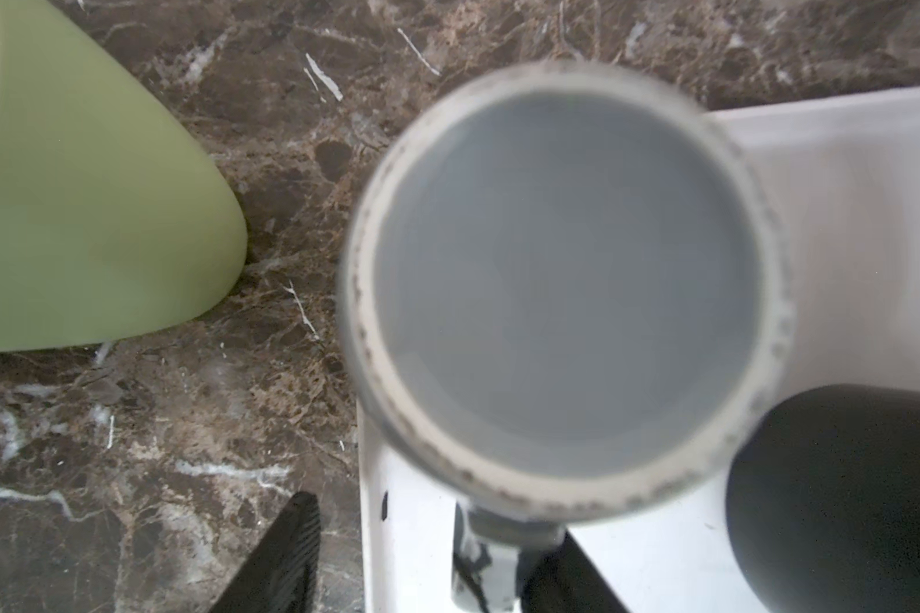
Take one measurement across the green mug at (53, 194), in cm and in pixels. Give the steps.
Physical size ≈ 7.4 cm
Edge pixels: (53, 6), (53, 348)
Apparent size = 348 - 6 = 342 px
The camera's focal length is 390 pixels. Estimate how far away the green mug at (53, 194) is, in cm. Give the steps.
Distance from the camera = focal length × physical size / apparent size = 390 × 7.4 / 342 = 8.4 cm
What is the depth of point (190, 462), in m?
0.158
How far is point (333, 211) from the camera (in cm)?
16.3
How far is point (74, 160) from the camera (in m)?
0.076
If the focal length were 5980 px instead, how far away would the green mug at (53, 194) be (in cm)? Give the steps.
Distance from the camera = focal length × physical size / apparent size = 5980 × 7.4 / 342 = 129.4 cm
